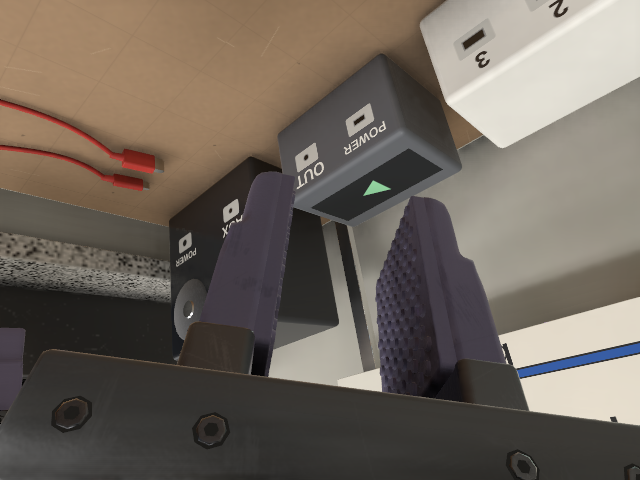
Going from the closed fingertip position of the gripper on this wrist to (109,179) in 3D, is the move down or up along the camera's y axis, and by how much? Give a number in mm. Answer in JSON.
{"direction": "up", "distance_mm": 54}

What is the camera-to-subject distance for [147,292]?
0.577m

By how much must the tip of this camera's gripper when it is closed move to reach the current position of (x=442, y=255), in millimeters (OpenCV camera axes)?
(22, 5, -29)

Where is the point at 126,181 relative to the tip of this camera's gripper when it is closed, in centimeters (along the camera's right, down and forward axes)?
(-18.5, -5.3, 28.6)

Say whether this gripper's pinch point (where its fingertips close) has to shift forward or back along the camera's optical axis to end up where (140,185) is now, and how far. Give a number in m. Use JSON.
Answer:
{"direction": "forward", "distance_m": 0.293}

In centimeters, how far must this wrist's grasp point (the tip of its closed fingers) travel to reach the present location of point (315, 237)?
31.3

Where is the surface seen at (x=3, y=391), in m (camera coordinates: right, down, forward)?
(-0.187, 0.089, 0.266)

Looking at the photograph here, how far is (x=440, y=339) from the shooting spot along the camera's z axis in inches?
3.38

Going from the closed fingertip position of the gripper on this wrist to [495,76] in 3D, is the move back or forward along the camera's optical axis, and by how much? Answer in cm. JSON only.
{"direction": "forward", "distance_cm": 13.5}

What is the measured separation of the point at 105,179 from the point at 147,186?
0.123 feet

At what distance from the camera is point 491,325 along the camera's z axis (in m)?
0.090

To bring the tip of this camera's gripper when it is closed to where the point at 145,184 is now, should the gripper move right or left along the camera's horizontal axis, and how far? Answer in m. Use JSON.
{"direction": "left", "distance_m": 0.173}

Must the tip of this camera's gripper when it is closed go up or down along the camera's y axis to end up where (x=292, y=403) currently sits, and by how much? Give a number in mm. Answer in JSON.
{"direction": "down", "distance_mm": 24}

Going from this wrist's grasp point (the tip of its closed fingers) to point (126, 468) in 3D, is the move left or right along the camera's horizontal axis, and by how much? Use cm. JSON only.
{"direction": "left", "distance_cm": 2.9}

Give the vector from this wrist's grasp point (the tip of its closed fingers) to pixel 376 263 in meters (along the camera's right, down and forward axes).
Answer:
(0.062, 0.029, 0.411)

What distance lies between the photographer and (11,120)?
0.337 m

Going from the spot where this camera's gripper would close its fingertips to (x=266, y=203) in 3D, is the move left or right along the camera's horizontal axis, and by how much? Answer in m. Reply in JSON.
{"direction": "left", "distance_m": 0.018}

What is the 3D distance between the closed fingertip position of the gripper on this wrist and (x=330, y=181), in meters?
0.219
